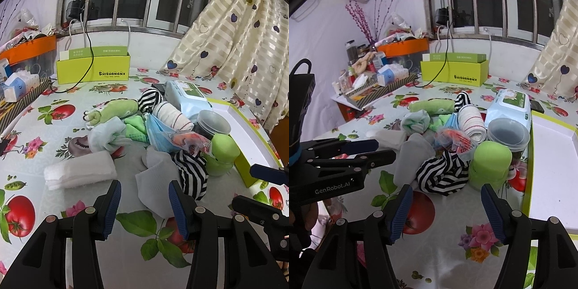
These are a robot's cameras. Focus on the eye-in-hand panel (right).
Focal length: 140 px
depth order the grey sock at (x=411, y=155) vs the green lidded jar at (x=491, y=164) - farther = grey sock
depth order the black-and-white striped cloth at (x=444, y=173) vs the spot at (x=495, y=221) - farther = black-and-white striped cloth at (x=444, y=173)
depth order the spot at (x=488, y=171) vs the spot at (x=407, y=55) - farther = spot at (x=407, y=55)
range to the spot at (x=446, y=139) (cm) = 19.8
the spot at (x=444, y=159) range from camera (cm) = 19.1
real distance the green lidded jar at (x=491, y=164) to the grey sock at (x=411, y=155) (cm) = 11.1
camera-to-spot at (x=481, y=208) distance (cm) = 16.6
